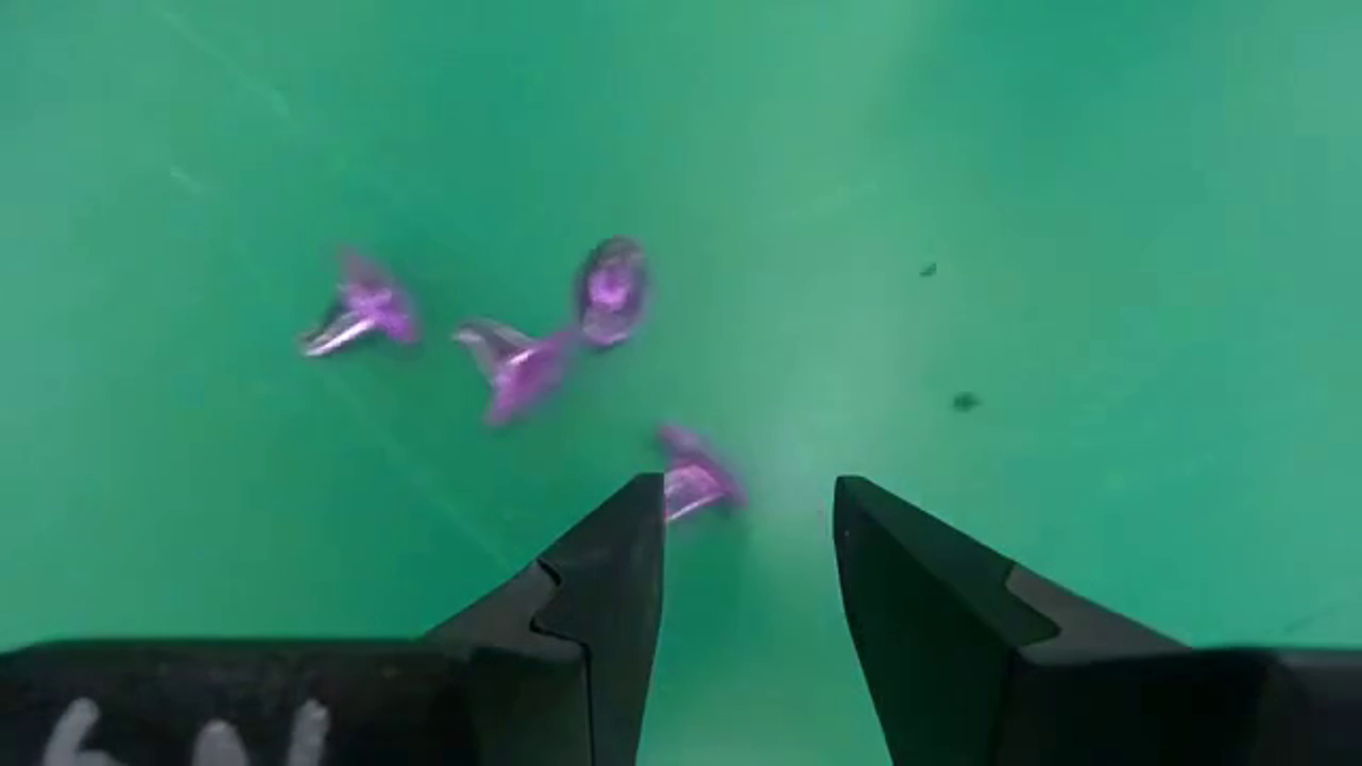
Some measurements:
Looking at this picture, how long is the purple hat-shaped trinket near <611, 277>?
0.024 meters
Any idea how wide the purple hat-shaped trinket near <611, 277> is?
0.015 meters
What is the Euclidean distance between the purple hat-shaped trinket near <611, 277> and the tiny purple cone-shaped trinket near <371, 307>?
0.051 meters
